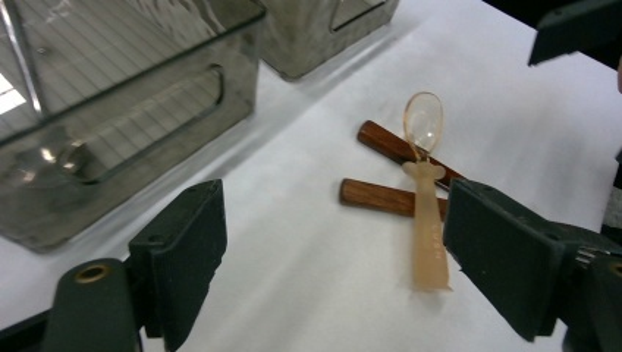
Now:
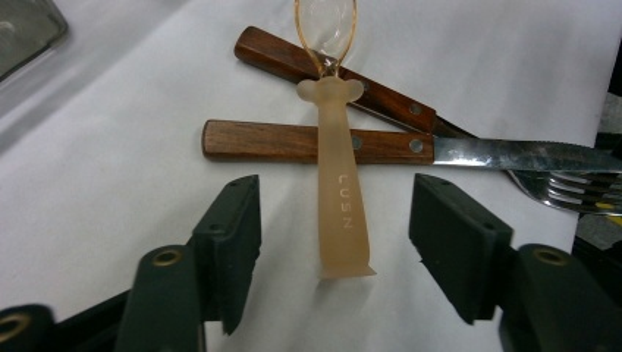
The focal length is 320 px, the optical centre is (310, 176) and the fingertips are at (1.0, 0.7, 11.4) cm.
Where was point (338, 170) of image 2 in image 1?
[431, 222]
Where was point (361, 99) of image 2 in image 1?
[442, 178]
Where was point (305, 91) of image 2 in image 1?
[409, 169]
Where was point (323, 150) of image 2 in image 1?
[419, 208]
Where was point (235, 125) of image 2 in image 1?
[363, 184]
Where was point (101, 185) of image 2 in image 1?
[275, 210]
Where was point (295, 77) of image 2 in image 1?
[395, 157]
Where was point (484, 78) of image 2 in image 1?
[521, 173]
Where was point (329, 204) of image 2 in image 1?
[424, 243]
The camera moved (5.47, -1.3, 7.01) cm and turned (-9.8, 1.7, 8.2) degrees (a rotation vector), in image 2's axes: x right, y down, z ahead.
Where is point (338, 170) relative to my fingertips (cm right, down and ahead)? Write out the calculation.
Match in image 1: (431, 222)
Lens distortion: small
With the camera's turn undone = (431, 222) rotated by (9.8, -1.7, -8.2) degrees = (421, 150)
Disparity in x = 421 - 338 = 83 px
Pixels from centre = 421 - 310 = 111 px
Depth = (focal length × move right - pixels from centre × move ahead) / disparity = (320 × 5.47 - 111 × 7.01) / 83 = (1750.4 - 778.11) / 83 = 972.29 / 83 = 11.7 cm
Right of the camera = (x - centre x) × depth / focal length = (338 - 310) × 11.7 / 320 = 1.0 cm
Down from the camera = (y - centre y) × depth / focal length = (170 - 176) × 11.7 / 320 = -0.2 cm
Offset = (right, down, depth) - fingertips = (1.0, -0.2, 11.7) - (1.0, 0.7, 11.4) = (0.0, -0.9, 0.3) cm
Between the fingers? maybe
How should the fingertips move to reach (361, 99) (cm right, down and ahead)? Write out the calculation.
Match in image 1: (442, 178)
Lens distortion: small
With the camera's turn undone = (442, 178) rotated by (9.8, -1.7, -8.2) degrees = (428, 105)
Disparity in x = 428 - 361 = 67 px
Pixels from centre = 428 - 310 = 118 px
Depth = (focal length × move right - pixels from centre × move ahead) / disparity = (320 × 5.47 - 118 × 7.01) / 67 = (1750.4 - 827.18) / 67 = 923.22 / 67 = 13.8 cm
Right of the camera = (x - centre x) × depth / focal length = (361 - 310) × 13.8 / 320 = 2.2 cm
Down from the camera = (y - centre y) × depth / focal length = (99 - 176) × 13.8 / 320 = -3.3 cm
Offset = (right, down, depth) - fingertips = (2.2, -3.3, 13.8) - (1.0, 0.7, 11.4) = (1.2, -4.0, 2.4) cm
Between the fingers? no
